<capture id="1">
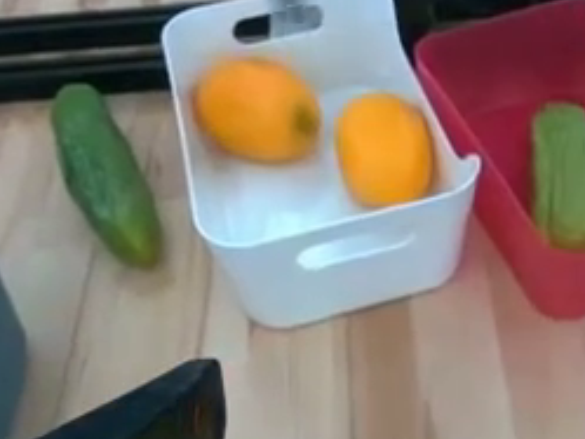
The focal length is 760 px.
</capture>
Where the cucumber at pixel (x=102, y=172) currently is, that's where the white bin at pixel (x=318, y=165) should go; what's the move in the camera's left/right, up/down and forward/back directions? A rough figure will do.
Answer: Left: 12 centimetres / down: 1 centimetre / back: 4 centimetres.
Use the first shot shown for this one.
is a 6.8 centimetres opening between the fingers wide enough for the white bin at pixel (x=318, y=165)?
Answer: No.
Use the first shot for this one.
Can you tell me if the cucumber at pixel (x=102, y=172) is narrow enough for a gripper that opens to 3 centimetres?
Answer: No.
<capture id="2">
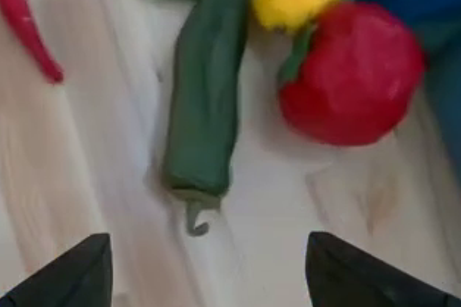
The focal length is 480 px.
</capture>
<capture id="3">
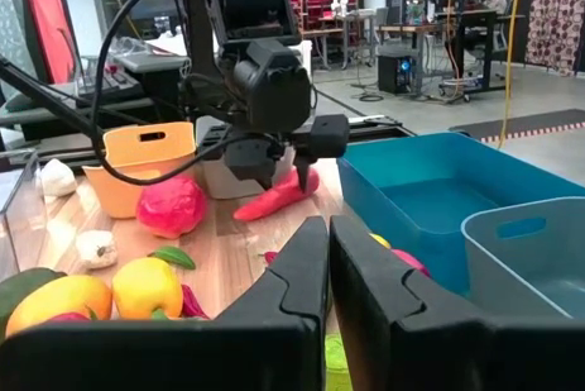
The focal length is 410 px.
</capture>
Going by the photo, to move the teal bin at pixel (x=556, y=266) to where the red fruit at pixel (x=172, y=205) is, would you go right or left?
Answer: Left.
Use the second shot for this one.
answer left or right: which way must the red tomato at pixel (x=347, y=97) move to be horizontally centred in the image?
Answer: Left.
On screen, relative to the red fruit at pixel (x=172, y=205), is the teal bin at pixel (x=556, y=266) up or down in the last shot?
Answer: Down.
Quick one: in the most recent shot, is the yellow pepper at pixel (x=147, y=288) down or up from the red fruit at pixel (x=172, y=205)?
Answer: Down.
